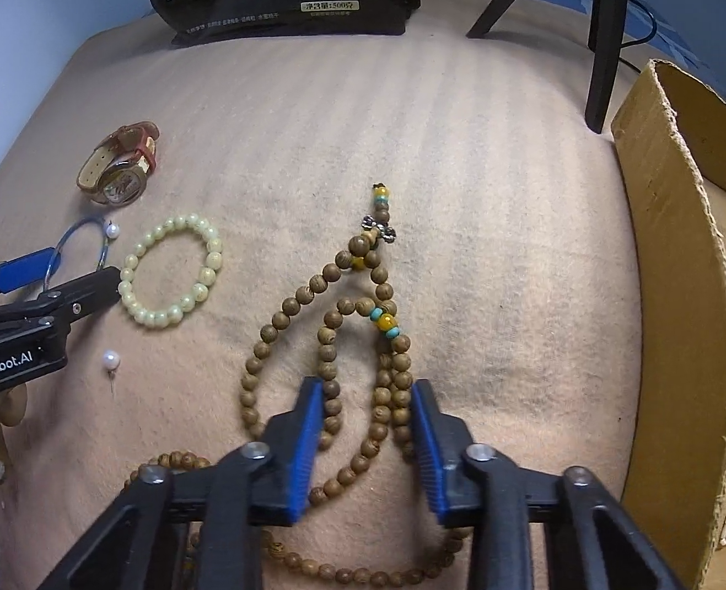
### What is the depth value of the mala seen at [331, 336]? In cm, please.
Somewhere near 12.1 centimetres.

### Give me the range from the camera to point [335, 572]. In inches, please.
I'd estimate 3.7 inches.

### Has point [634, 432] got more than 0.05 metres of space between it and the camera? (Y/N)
Y

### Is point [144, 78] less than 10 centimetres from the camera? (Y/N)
N

